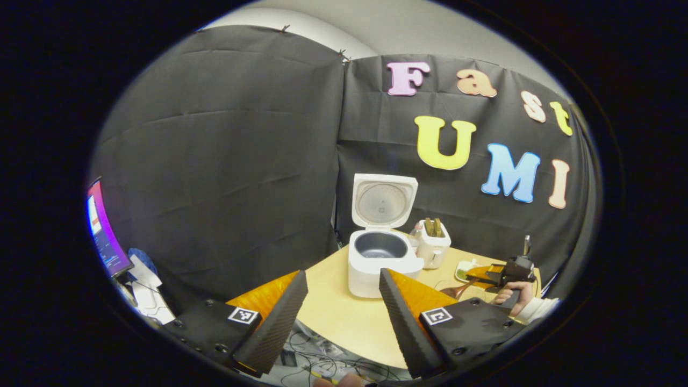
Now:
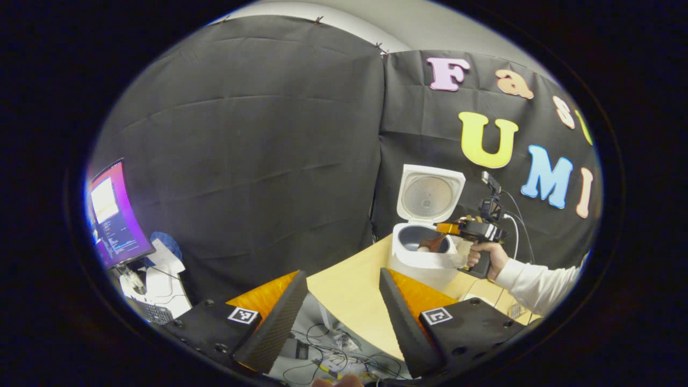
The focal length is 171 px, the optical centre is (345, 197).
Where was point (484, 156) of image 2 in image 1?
[441, 158]
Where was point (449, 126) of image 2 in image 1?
[405, 131]
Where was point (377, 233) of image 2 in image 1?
[342, 240]
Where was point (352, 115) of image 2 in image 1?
[308, 126]
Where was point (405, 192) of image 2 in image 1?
[358, 201]
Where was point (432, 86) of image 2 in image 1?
[390, 92]
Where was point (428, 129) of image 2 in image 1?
[384, 136]
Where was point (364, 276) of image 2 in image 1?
[328, 283]
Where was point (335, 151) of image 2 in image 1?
[292, 163]
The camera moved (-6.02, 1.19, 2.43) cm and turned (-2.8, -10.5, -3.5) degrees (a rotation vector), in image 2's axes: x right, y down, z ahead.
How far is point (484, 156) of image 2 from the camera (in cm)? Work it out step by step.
Match in image 1: (441, 158)
Lens distortion: too large to triangulate
Depth by eye ≈ 69.8 cm
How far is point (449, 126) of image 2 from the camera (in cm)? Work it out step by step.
Match in image 1: (405, 131)
Lens distortion: too large to triangulate
Depth by eye ≈ 80.7 cm
